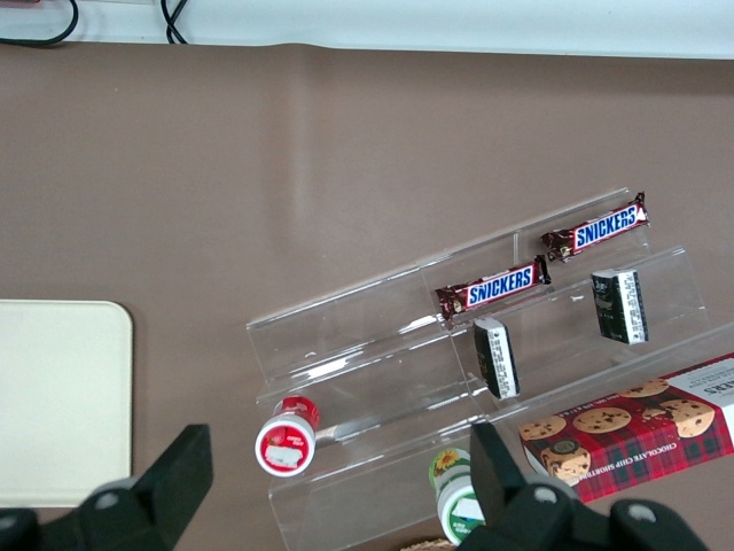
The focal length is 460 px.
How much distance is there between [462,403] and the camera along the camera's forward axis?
1.919ft

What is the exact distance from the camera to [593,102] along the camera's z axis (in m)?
0.602

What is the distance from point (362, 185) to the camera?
586mm

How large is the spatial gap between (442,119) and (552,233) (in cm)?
20.1

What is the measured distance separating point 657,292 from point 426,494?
1.270ft

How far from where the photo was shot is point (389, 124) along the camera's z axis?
0.587 m

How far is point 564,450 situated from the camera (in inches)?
15.44

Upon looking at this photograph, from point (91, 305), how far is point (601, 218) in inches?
24.73

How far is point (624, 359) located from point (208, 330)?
524 millimetres

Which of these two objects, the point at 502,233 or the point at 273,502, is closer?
the point at 273,502

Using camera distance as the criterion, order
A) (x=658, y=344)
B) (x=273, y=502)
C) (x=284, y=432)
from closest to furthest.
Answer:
(x=284, y=432), (x=273, y=502), (x=658, y=344)

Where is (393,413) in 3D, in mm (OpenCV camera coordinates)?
(26, 184, 590)

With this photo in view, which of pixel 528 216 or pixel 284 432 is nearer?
pixel 284 432

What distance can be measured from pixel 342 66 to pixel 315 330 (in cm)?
34.1

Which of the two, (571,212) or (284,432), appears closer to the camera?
(284,432)

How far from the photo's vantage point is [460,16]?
0.593m

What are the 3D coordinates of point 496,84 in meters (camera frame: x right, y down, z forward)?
(0.159, -0.245, 0.596)

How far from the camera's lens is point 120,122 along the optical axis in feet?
1.881

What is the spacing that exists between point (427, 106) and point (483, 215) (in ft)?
0.521

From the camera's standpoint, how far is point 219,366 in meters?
0.585

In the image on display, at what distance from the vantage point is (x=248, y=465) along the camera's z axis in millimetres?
588

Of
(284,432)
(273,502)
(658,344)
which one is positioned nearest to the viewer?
(284,432)

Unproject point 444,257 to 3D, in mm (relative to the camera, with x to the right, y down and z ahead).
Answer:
(91, -19, 590)
